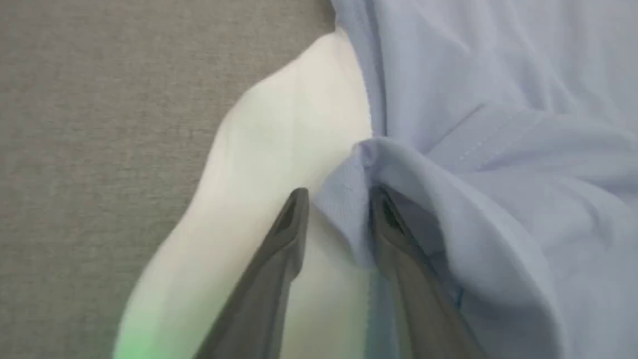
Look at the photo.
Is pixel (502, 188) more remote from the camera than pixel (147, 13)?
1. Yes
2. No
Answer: 2.
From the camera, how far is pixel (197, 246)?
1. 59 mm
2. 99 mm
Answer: 2.
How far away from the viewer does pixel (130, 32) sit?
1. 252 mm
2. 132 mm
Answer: 2.
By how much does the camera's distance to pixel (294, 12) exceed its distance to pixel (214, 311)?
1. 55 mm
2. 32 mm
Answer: 1.
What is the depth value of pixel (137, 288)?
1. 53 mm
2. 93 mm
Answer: 2.
